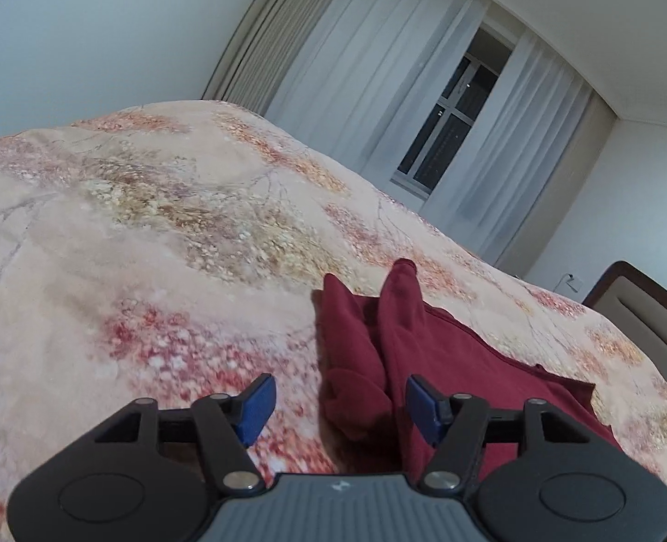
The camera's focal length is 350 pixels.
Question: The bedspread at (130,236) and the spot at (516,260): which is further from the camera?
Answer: The spot at (516,260).

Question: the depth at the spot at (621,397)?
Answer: 51 centimetres.

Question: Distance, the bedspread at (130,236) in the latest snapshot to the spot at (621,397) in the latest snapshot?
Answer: 88 centimetres.

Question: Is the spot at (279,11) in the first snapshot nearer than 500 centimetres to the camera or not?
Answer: Yes.

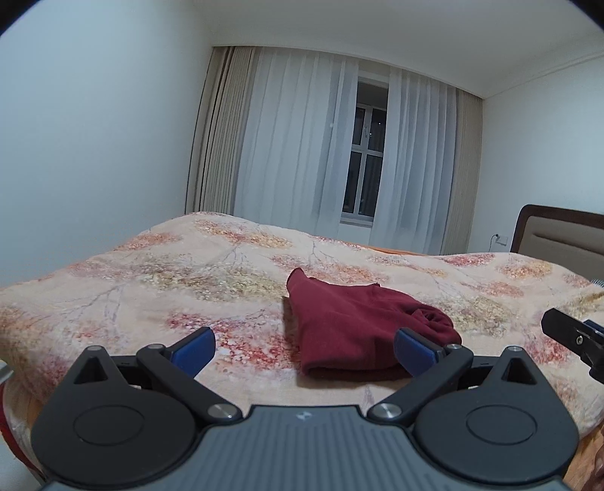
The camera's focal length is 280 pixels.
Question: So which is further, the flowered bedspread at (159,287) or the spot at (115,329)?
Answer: The flowered bedspread at (159,287).

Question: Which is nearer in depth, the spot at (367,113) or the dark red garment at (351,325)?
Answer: The dark red garment at (351,325).

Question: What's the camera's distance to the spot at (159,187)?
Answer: 212 centimetres.

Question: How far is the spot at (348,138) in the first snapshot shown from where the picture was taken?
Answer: 252 centimetres.

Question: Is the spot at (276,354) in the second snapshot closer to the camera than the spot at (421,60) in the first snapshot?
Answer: Yes.

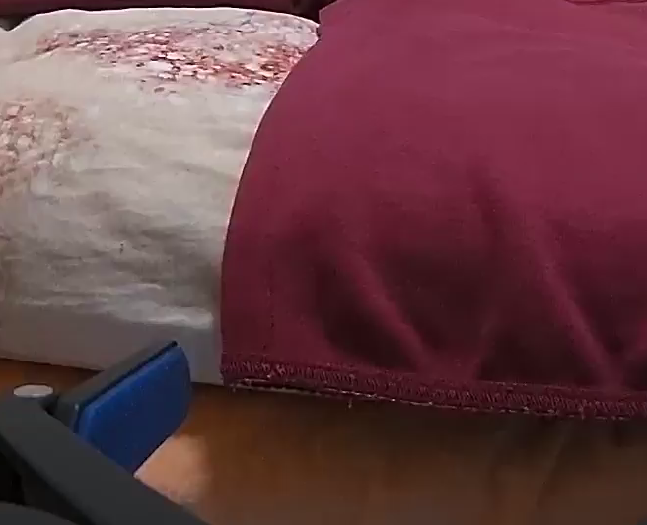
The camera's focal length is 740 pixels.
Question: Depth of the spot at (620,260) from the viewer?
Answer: 25 centimetres.

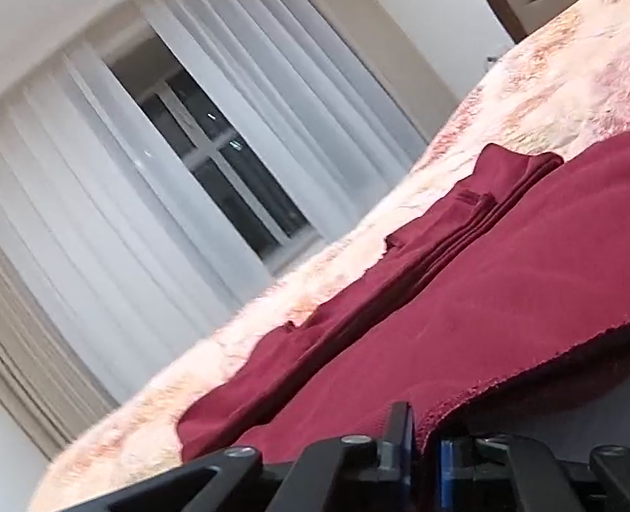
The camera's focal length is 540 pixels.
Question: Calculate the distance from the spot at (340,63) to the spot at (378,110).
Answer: 38 centimetres.

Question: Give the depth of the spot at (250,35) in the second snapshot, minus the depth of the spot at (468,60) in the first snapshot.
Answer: -57 centimetres.

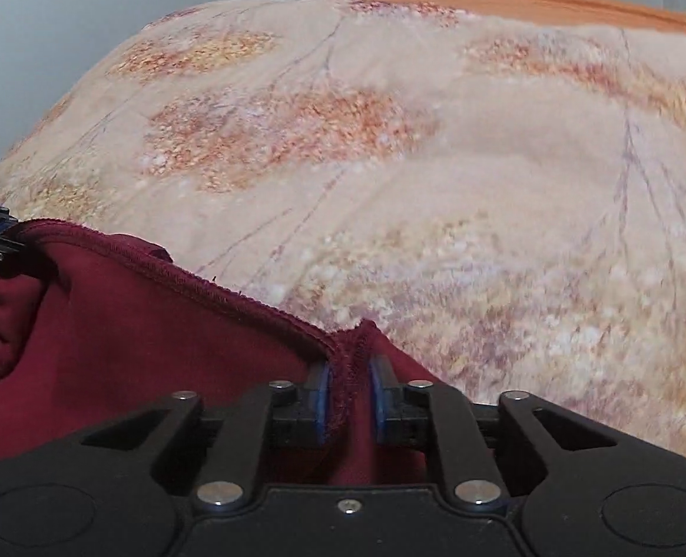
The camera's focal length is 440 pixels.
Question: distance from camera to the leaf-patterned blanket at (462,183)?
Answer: 26 centimetres.

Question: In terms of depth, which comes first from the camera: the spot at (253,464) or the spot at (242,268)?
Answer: The spot at (253,464).

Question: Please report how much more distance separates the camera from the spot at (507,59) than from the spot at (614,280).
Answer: 17 centimetres.

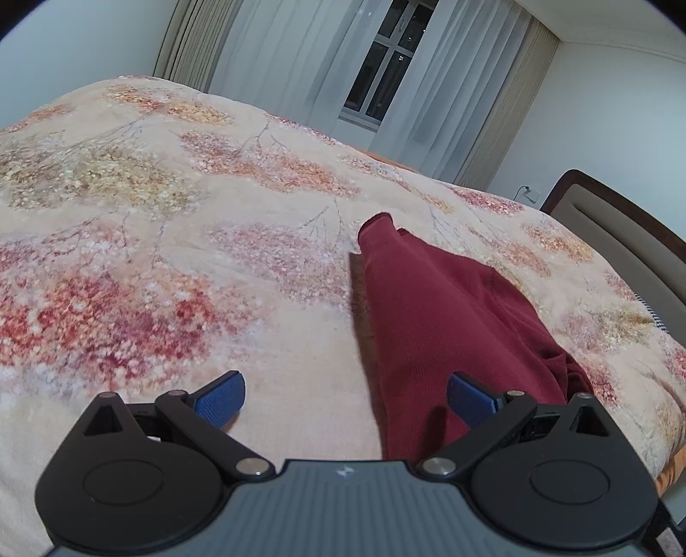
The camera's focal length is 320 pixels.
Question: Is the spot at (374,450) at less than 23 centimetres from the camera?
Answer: Yes.

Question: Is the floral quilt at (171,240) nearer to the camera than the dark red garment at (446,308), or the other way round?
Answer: The dark red garment.

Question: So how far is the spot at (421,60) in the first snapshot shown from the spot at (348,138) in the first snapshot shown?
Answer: 89 centimetres.

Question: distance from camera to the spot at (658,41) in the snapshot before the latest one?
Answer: 36 centimetres.

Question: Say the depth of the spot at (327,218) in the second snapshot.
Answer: 287 centimetres.

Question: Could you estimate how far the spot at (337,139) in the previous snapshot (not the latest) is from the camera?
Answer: 34 centimetres.

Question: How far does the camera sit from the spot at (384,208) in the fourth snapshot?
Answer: 101 centimetres.

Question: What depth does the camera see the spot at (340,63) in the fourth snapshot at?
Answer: 310 centimetres.

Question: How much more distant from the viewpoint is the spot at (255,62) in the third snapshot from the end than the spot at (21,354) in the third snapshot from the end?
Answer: 42 centimetres.

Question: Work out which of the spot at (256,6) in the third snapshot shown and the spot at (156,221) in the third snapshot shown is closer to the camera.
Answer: The spot at (156,221) in the third snapshot shown.

